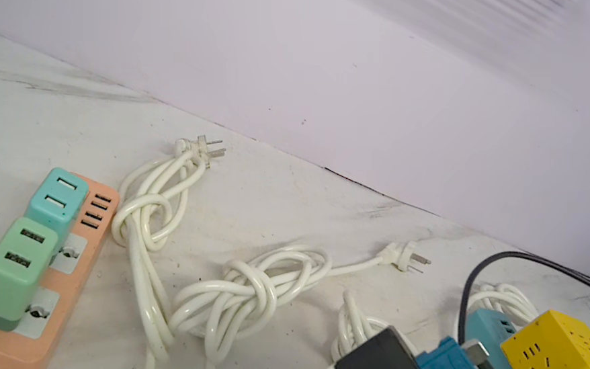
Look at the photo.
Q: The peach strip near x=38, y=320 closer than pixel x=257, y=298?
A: yep
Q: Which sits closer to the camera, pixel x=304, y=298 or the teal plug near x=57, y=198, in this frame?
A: the teal plug near x=57, y=198
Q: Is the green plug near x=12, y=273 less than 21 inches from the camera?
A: yep
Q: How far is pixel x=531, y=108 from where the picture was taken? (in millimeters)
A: 633 millimeters
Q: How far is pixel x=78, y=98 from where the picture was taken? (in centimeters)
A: 48.1 centimeters
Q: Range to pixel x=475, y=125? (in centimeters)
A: 63.4 centimeters
